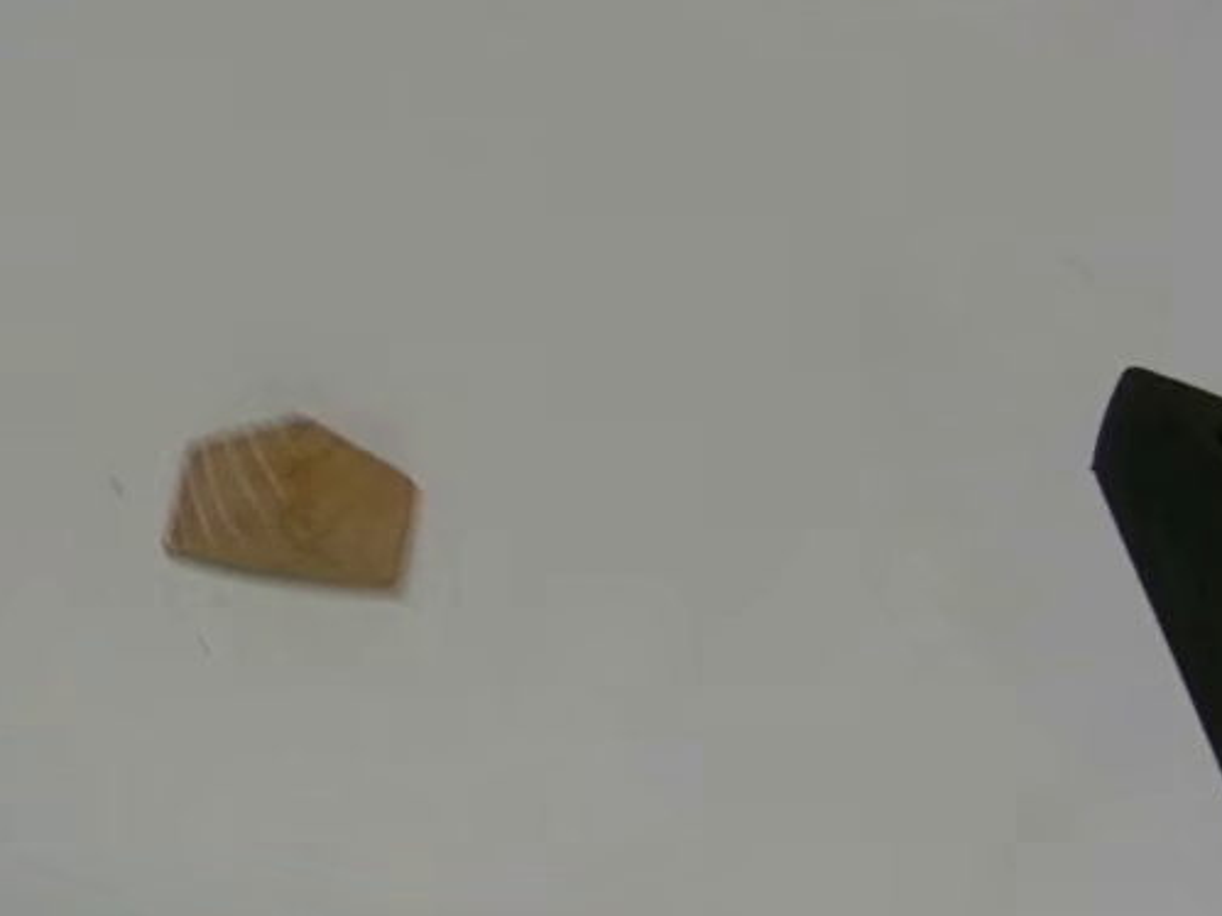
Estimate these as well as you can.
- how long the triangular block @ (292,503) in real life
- About 4.9 centimeters.
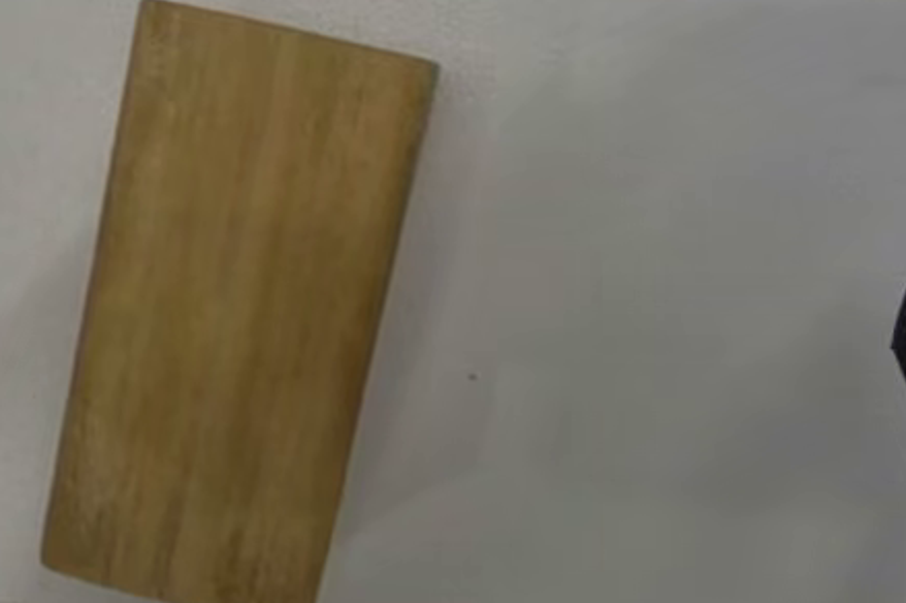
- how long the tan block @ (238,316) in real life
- About 5.8 centimeters.
